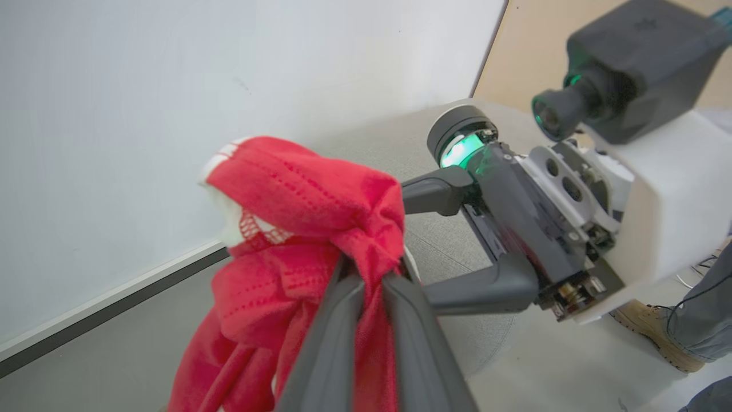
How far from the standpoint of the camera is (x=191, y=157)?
21.29 inches

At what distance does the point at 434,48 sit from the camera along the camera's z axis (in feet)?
3.452

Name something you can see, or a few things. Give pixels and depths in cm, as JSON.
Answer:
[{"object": "tan boot", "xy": [652, 332], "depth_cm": 74.4}]

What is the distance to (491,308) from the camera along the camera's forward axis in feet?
0.386

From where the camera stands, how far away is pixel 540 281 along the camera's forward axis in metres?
0.124

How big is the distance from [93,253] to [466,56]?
1.524 meters

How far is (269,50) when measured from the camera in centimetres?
56.2

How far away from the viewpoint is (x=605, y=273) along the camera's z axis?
0.112 m

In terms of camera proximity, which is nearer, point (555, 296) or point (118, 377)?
point (555, 296)

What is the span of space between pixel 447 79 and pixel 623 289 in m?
1.354

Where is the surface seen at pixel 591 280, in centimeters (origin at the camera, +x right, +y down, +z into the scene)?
(9.3, 2.6, 11.3)

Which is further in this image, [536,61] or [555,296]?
[536,61]

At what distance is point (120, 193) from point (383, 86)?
764 mm

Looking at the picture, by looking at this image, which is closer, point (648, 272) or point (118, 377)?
point (648, 272)

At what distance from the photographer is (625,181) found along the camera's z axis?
0.105m

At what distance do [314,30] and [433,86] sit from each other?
2.301 ft

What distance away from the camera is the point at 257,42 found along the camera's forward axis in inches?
21.11

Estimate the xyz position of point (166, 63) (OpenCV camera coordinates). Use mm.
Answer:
(-324, -250, 437)
